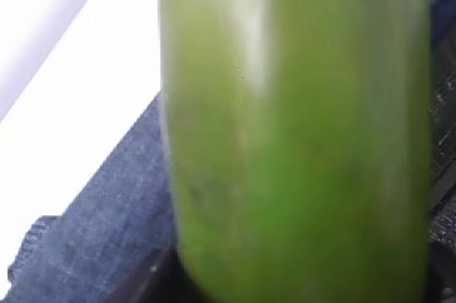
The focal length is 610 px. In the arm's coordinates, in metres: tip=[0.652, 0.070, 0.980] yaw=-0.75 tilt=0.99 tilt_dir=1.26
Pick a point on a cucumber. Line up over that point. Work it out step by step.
Cucumber: at (295, 33)
Spot straight below the gripper: (293, 286)
Gap right in the picture ≈ 0.030 m
Gap up in the picture ≈ 0.019 m
Picture right, in the arm's axes = (cos(yaw), sin(yaw)) = (cos(-0.75), sin(-0.75)) = (0.732, -0.682)
Picture up, in the arm's axes = (-sin(yaw), cos(yaw)) = (0.682, 0.732)
Move = gap right × picture right + gap up × picture up = 0.030 × (0.732, -0.682) + 0.019 × (0.682, 0.732) = (0.035, -0.007) m
New position = tip + move = (0.652, 0.070) + (0.035, -0.007) = (0.687, 0.063) m
Length of the move = √(0.035² + (-0.007)²) = 0.036 m
Lined up before the move (within 0.02 m)? 0.036 ≥ 0.02, so no
